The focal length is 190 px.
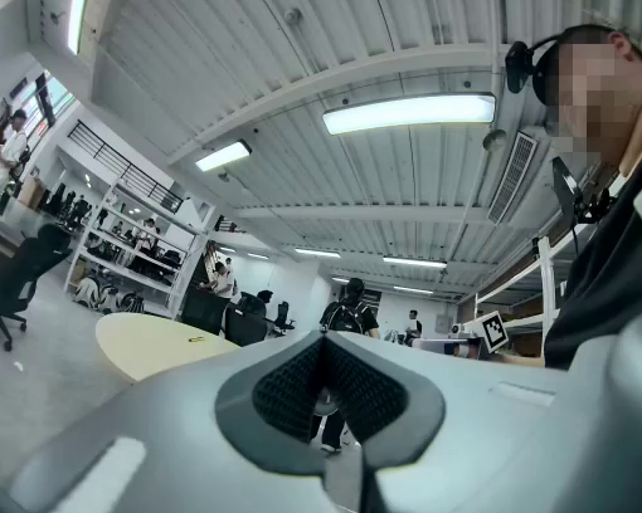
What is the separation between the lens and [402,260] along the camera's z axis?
3465mm

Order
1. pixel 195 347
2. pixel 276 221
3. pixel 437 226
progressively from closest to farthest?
pixel 195 347 → pixel 437 226 → pixel 276 221

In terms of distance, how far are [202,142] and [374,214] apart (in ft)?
8.765

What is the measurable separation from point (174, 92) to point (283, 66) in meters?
1.567

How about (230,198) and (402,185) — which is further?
(230,198)

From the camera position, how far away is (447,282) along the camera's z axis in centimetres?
463.1

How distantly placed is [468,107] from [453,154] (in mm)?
802

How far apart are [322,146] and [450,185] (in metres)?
1.578

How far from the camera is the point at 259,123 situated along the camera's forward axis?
182.3 cm

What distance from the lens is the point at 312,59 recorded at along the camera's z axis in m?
1.030

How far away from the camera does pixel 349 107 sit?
1099mm

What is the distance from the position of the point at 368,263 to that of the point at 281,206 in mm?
2742

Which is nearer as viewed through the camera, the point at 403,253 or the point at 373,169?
the point at 373,169

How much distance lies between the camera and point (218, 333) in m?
2.046

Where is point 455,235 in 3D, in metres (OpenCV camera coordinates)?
(2.266, -0.307, 2.806)

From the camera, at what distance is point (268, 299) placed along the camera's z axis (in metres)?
6.000

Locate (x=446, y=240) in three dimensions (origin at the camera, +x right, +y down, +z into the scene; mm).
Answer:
(2253, -242, 3049)

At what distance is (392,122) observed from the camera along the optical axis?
3.603ft

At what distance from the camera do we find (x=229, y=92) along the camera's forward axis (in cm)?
143.6

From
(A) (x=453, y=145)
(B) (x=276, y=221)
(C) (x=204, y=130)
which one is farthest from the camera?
(B) (x=276, y=221)

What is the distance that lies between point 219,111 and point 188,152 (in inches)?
41.73

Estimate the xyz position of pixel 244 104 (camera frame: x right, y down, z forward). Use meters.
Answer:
(-0.826, -1.604, 1.572)

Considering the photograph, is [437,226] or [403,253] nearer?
[437,226]
